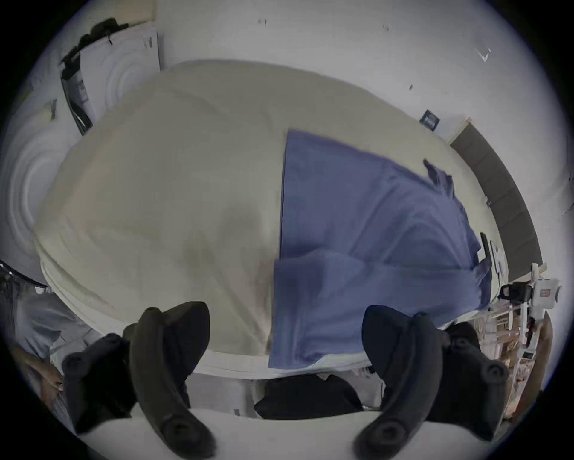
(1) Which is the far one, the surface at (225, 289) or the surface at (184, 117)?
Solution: surface at (184, 117)
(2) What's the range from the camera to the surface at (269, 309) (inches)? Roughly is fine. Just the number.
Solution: 7
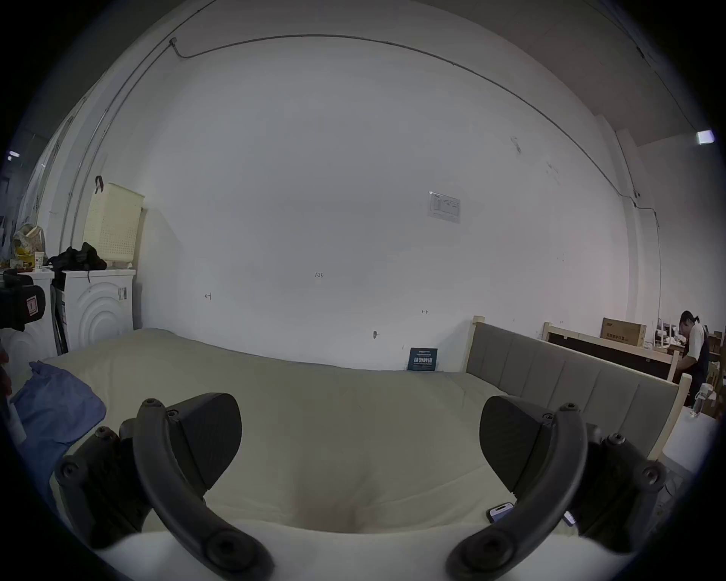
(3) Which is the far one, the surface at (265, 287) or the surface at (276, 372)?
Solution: surface at (265, 287)
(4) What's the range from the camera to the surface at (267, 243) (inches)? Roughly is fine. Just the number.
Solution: 42
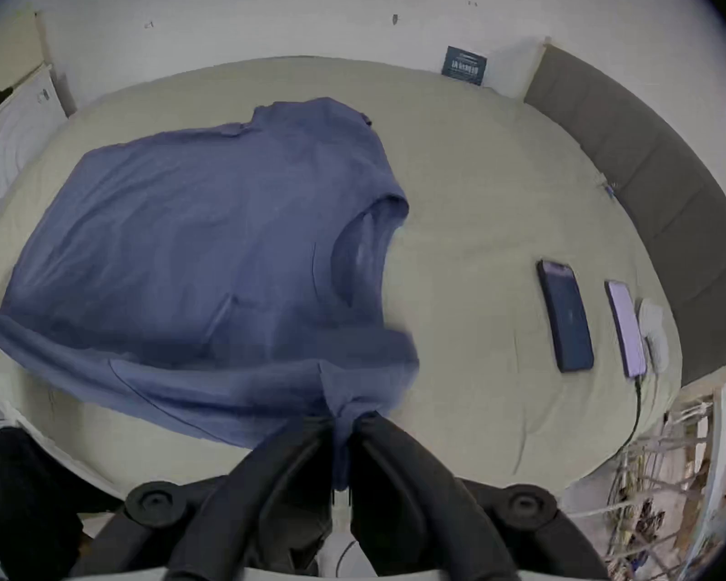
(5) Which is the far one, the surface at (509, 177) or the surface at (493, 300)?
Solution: surface at (509, 177)
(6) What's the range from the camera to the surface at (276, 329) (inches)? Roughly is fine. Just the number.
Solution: 9
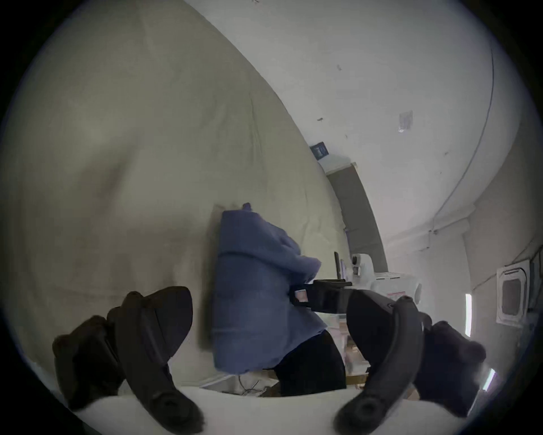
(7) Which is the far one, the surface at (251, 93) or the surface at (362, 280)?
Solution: surface at (251, 93)
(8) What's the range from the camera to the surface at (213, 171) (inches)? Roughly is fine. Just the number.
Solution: 7
